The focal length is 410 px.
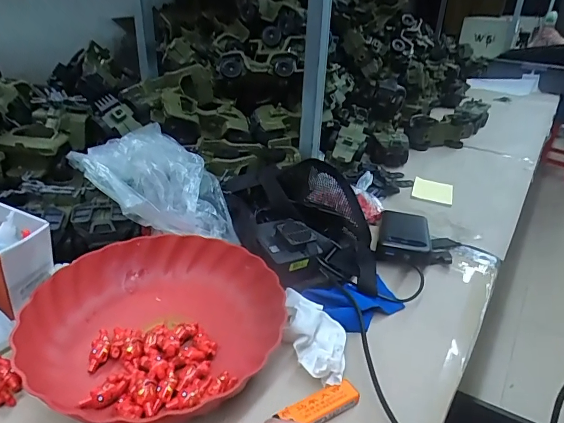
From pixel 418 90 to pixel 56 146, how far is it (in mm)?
1102

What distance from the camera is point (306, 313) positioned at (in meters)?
0.426

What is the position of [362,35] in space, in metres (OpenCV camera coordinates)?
(0.254, -0.555, 1.282)

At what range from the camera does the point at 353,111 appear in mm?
1176

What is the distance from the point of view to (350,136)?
928mm

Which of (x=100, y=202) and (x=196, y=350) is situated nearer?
(x=196, y=350)

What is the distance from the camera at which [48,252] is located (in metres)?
0.468

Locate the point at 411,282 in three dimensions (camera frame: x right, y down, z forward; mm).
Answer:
(172, 94, 540)

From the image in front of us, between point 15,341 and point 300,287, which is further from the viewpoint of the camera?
point 300,287

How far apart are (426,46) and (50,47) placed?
1.112 m

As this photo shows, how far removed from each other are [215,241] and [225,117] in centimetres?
39.9

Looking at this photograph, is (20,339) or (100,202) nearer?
(20,339)

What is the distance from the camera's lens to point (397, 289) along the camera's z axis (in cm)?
53.1

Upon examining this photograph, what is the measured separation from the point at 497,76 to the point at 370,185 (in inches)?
70.03

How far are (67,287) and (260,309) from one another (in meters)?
0.210

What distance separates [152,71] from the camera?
3.282 ft

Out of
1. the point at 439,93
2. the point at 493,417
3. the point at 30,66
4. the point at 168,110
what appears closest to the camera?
the point at 168,110

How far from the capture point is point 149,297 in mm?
489

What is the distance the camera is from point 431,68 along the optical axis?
5.020 feet

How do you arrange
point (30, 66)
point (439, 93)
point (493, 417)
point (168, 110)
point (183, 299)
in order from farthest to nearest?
point (439, 93)
point (493, 417)
point (30, 66)
point (168, 110)
point (183, 299)

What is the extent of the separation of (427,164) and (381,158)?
0.118m

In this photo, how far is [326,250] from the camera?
53.6 cm

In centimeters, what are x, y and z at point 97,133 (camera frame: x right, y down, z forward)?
(-30.1, -12.7, 66.4)
